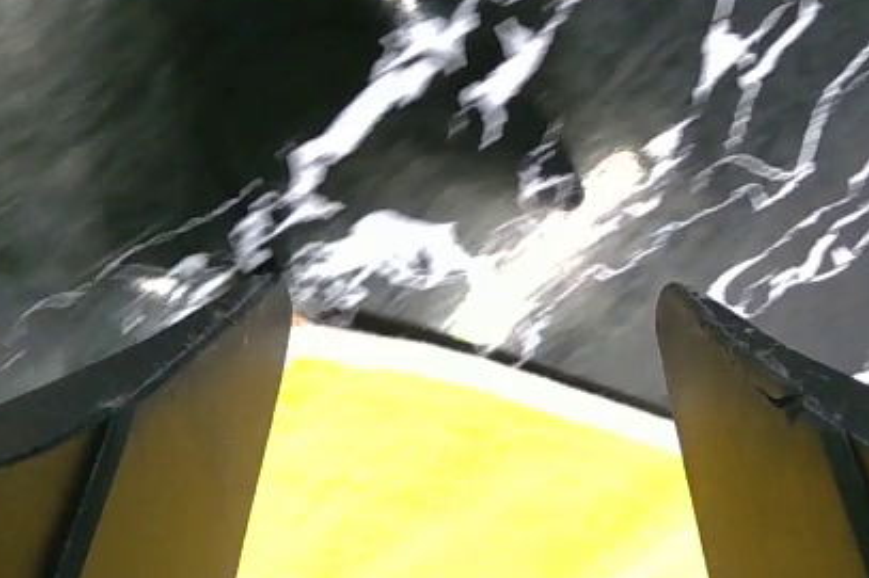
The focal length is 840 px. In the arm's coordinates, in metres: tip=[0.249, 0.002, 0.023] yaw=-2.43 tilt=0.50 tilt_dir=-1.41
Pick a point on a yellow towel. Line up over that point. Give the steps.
Yellow towel: pixel (470, 532)
Where the gripper would land: (448, 261)
Error right in the image ≈ 0.005 m
Error up in the image ≈ -0.073 m
Image right, in the arm's axes = (cos(yaw), sin(yaw)) = (cos(-2.43), sin(-2.43)) = (-0.757, -0.653)
Image up, in the arm's axes = (-sin(yaw), cos(yaw)) = (0.653, -0.757)
Move = error right × image right + error up × image up = 0.005 × (-0.757, -0.653) + (-0.073) × (0.653, -0.757) = (-0.051, 0.052) m
Target = tip + move = (0.249, 0.002) + (-0.051, 0.052) = (0.198, 0.054) m
Distance to move = √((-0.051)² + 0.052²) = 0.073 m
Lined up to begin with (within 0.02 m)? 0.073 ≥ 0.02, so no
